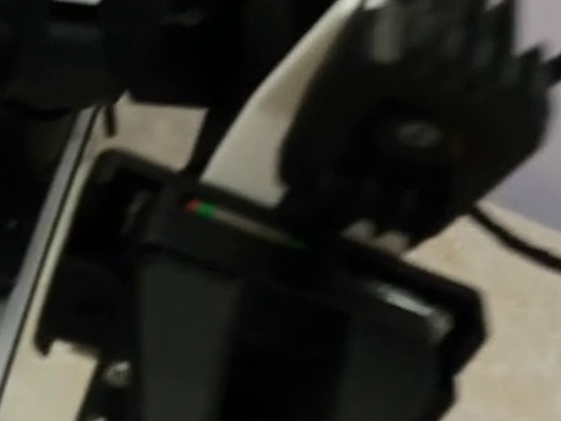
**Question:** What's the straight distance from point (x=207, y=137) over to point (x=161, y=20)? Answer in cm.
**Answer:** 4.9 centimeters

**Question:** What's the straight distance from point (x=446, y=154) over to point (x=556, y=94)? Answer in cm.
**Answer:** 66.2 centimeters

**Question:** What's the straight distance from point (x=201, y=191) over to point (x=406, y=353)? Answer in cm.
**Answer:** 5.7 centimeters

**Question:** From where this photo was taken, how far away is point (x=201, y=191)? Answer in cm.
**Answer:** 18.9 centimeters

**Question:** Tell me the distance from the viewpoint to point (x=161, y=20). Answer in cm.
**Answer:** 27.6 centimeters

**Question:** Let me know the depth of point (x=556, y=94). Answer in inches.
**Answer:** 29.6 inches

